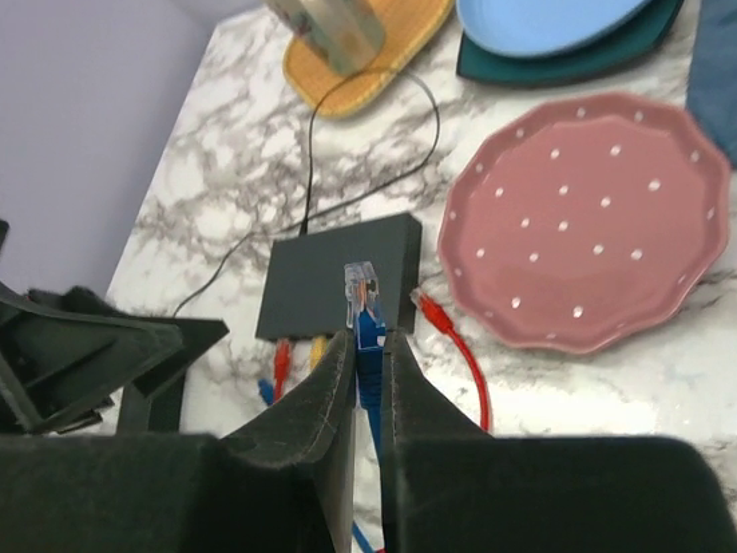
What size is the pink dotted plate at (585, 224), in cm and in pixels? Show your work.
True size ~ 19.0 cm
Edges: (496, 334), (672, 107)
Size in pixels = sqrt((672 - 496)**2 + (334 - 107)**2) = 287 px
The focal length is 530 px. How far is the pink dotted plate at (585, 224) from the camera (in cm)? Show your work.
Distance = focal length * true size / size in pixels = 530 * 19.0 / 287 = 35.1 cm
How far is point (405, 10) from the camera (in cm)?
55.3
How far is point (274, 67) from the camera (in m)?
0.69
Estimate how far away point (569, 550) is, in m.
0.03
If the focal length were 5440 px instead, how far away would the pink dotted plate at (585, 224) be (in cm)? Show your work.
Distance = focal length * true size / size in pixels = 5440 * 19.0 / 287 = 360.1 cm
